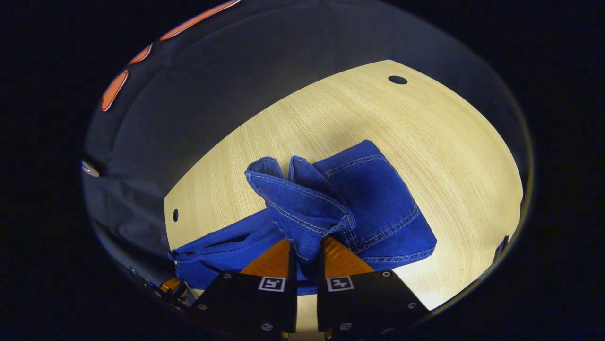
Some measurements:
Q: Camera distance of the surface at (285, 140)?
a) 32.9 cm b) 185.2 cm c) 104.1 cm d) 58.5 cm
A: a
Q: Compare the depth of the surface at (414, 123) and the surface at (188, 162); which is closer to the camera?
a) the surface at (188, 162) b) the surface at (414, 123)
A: b
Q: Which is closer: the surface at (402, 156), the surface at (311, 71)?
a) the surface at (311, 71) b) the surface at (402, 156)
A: b
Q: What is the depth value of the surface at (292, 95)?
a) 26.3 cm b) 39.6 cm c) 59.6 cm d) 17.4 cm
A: b
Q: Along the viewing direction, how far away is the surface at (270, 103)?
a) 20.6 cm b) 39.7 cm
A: b
